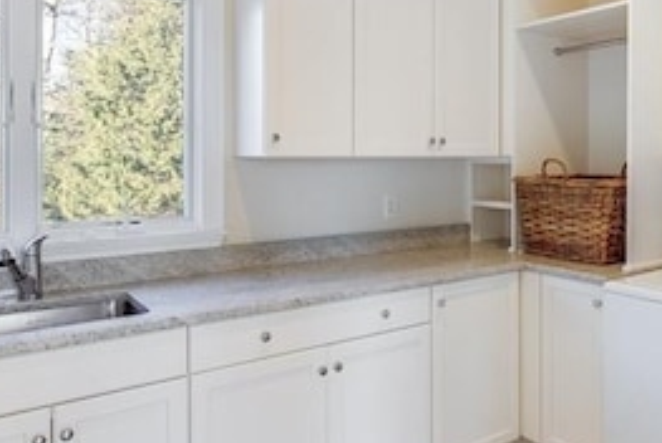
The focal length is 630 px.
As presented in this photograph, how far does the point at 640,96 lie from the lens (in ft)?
7.62

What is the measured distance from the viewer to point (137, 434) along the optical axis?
6.57ft

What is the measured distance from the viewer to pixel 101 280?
8.20 feet

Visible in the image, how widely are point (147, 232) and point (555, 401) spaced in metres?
1.79

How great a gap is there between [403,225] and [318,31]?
1093 mm

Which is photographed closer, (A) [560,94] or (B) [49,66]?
(B) [49,66]

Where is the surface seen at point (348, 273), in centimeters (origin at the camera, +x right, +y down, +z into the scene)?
(10, 20, 258)

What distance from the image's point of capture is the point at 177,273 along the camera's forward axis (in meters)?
2.61

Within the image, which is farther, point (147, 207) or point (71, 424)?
point (147, 207)

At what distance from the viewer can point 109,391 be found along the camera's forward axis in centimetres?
196

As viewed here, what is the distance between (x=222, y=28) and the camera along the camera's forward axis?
8.63ft

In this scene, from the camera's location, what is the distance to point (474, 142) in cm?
293

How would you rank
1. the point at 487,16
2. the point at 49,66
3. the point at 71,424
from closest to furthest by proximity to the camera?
the point at 71,424
the point at 49,66
the point at 487,16

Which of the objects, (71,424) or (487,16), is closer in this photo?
(71,424)

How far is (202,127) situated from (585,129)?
195 centimetres

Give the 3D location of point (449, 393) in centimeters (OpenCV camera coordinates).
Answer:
(51, 69, 256)

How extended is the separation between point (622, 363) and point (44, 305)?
6.60ft

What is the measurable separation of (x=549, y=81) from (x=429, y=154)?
0.82 m

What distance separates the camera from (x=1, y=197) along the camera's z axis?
2.41 meters

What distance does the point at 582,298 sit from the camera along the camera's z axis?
2.42 metres

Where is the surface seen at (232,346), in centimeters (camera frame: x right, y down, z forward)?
(-28, 38, 212)

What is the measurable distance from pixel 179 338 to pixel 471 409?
1266mm

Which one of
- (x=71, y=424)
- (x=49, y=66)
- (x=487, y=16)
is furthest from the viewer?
(x=487, y=16)
